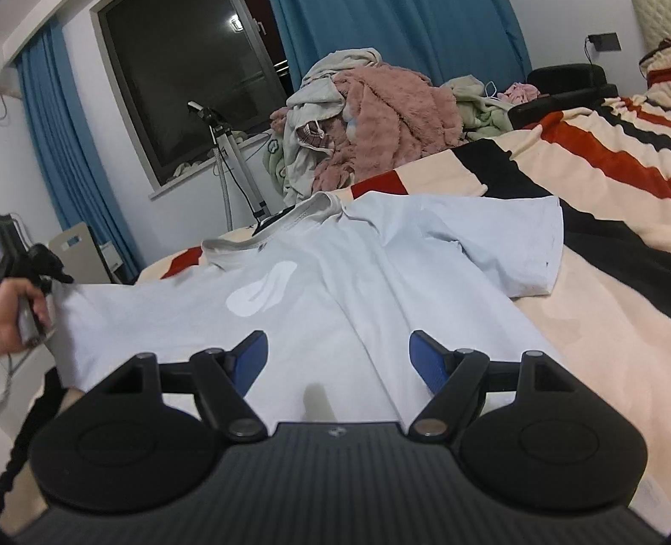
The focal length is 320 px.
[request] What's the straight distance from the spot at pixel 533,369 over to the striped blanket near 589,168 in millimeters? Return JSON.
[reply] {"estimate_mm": 460}
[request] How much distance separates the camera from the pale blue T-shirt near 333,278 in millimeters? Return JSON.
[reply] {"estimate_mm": 311}
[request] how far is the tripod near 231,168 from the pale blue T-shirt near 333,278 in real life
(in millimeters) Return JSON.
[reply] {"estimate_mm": 1201}
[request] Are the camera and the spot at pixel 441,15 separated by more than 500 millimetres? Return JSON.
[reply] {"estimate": true}
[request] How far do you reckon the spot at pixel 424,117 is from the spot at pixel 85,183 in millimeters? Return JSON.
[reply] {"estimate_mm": 1877}
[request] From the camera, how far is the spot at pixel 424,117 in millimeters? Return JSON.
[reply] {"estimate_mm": 984}
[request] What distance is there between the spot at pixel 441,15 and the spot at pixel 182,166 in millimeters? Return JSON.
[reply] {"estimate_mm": 1716}
